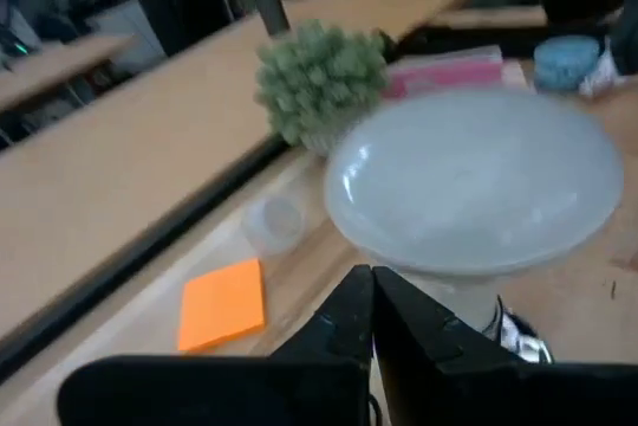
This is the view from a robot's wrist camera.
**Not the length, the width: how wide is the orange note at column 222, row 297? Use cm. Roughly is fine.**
7 centimetres

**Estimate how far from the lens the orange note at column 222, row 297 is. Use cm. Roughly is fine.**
33 centimetres

